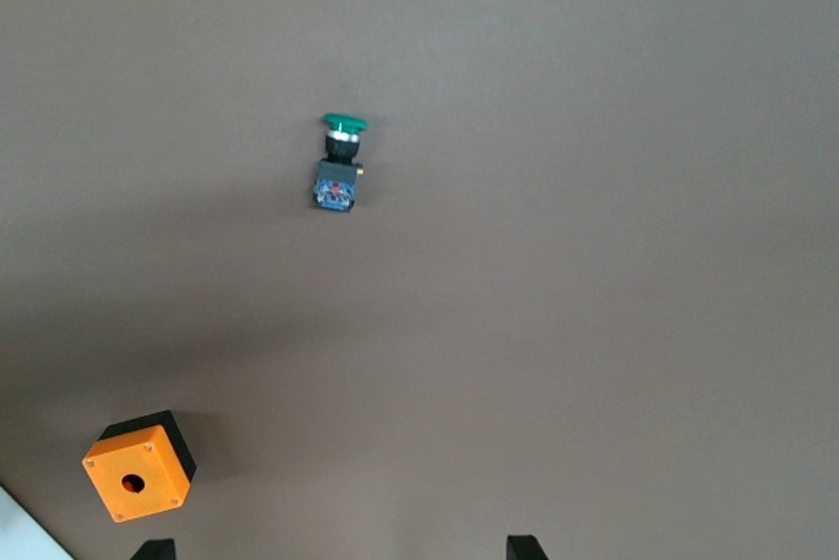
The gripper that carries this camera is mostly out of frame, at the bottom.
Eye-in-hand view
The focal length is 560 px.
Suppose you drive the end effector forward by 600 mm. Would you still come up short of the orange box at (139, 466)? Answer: no
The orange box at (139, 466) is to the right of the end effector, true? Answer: no
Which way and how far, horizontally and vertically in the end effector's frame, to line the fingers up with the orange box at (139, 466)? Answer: 216 mm left, 102 mm down
